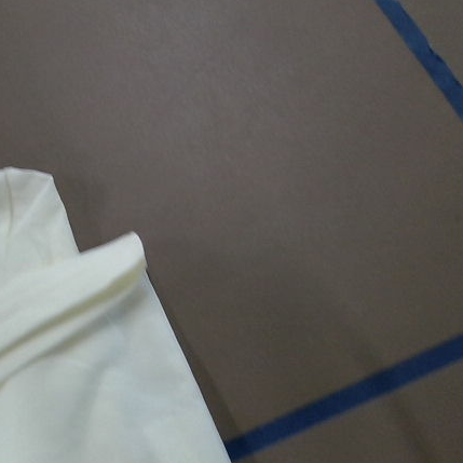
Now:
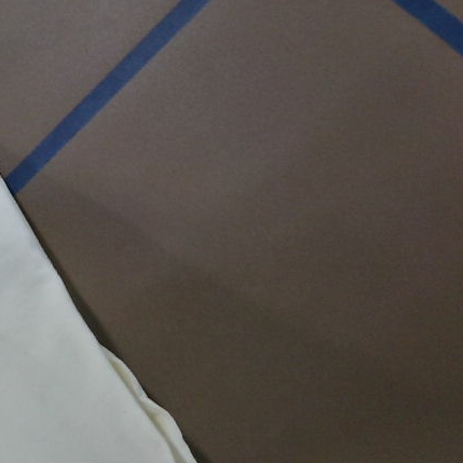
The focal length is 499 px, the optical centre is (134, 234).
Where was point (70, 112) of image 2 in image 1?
[302, 404]
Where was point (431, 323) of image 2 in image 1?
out of view
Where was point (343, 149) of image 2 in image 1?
out of view
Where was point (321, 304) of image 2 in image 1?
out of view
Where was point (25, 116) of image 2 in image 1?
[251, 387]
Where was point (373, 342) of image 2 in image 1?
out of view
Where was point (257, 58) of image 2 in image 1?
out of view
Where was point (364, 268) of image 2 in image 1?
out of view
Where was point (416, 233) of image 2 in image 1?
out of view
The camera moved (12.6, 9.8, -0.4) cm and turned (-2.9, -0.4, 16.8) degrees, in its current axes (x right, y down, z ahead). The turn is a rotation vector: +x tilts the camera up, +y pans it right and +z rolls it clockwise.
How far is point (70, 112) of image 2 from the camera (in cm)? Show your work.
Same point in image 1: (302, 404)
Lens distortion: small
With the camera's turn undone = (302, 404) rotated by (2.9, 0.4, -16.8) degrees = (342, 322)
Parallax in x = 342 - 70 = 272 px
Pixels from centre = 342 - 134 = 208 px
Depth = (focal length × move right - pixels from centre × move ahead) / parallax = (499 × 12.6 - 208 × (-0.4)) / 272 = (6287.4 - (-83.2)) / 272 = 6370.6 / 272 = 23.4 cm
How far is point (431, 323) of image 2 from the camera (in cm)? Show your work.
Same point in image 1: out of view, so can't triangulate
Depth by eye ≈ 18.9 cm
